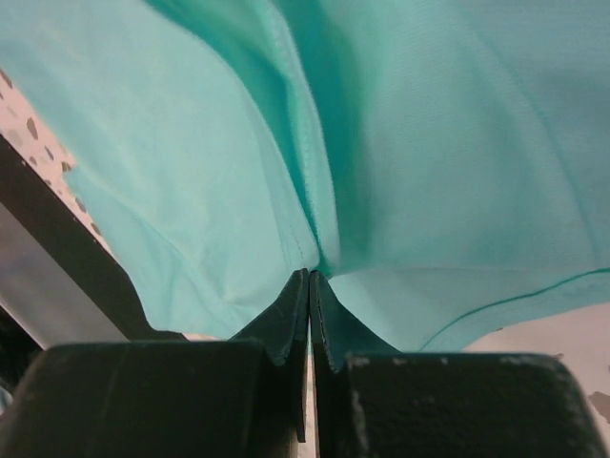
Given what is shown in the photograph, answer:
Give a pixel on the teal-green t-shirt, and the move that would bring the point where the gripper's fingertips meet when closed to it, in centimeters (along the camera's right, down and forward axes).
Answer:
(400, 143), offset (3.5, -5.2, -0.7)

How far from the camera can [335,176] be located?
164mm

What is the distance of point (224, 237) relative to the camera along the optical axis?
231 mm

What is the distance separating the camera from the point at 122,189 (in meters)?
0.256

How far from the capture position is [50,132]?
0.280 m

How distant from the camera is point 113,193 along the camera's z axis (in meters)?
0.262

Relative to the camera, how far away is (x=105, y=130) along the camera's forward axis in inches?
9.33

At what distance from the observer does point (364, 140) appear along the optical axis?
0.149 metres

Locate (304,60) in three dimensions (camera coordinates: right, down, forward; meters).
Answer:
(-0.003, -0.066, 0.142)

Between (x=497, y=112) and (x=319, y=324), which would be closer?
(x=319, y=324)

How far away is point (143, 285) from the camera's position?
0.331 meters

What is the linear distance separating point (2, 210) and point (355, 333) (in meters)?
0.488

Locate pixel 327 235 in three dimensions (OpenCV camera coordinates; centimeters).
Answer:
(0.6, 0.0, 16.3)

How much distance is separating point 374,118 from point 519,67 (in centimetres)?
5.0

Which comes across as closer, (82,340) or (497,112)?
(497,112)

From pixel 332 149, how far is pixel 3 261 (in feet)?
1.900

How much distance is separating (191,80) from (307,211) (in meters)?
0.084

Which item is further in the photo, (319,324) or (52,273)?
(52,273)
